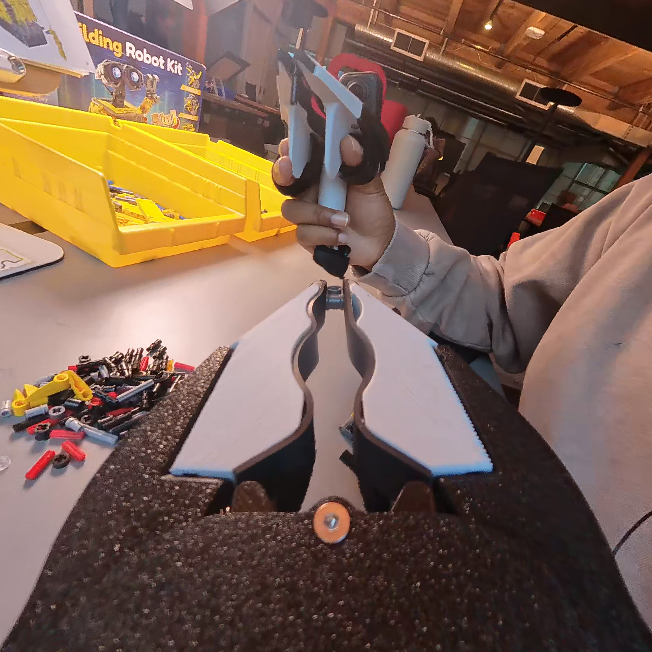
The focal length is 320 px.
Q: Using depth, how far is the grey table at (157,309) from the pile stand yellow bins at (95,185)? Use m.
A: 0.127m
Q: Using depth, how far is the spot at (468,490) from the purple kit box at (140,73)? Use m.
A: 0.747m
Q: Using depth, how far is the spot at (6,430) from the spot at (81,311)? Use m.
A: 0.127m
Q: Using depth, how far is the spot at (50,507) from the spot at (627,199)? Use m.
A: 0.518m
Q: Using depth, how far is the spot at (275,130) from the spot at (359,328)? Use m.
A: 4.062m
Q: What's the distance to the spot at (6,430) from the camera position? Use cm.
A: 19.8cm
